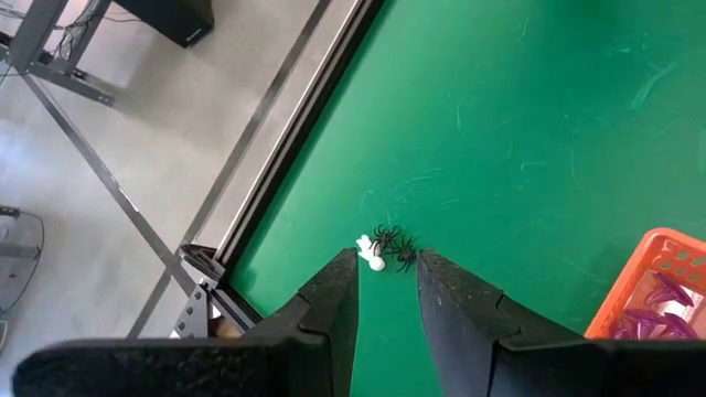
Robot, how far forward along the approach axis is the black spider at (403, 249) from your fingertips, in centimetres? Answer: about 19.1 centimeters
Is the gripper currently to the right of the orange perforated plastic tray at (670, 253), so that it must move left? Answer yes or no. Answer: no
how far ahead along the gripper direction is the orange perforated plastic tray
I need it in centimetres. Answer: about 8.6 centimeters
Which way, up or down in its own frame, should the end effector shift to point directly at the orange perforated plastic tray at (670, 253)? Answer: down
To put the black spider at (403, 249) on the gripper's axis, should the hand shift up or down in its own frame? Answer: down
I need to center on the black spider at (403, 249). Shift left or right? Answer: right
